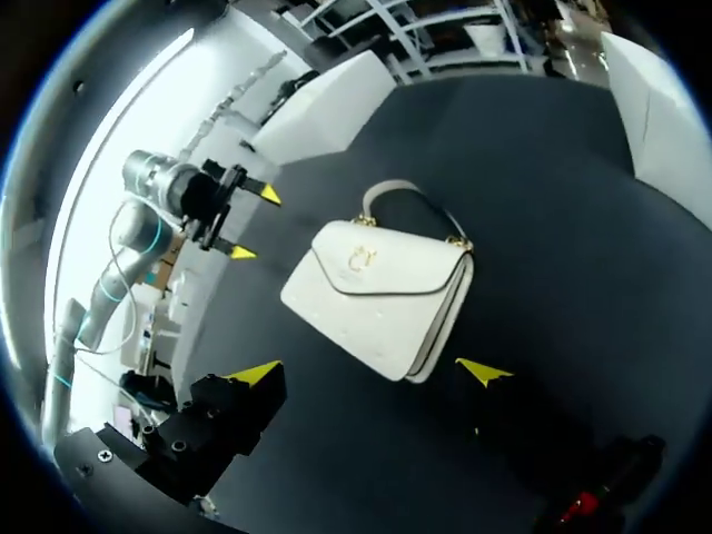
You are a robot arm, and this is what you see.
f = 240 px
What's the depth of pixel (485, 90) in this frame?
Its depth is about 32.1 centimeters.
Tell me how far into the scene pixel (460, 214) sits, measured from the camera.
26.4 centimeters.
please estimate depth for pixel (356, 161)
Depth: 43.7 centimeters.
How far from the camera would you say pixel (391, 162) is?
Estimated at 37.5 centimeters.
Say the depth of pixel (466, 443).
16.2 centimeters.
Looking at this photo, what's the depth of pixel (464, 185)?
Approximately 27.5 centimeters.
Give me the range from the camera to pixel (355, 451).
Its depth is about 21.3 centimeters.
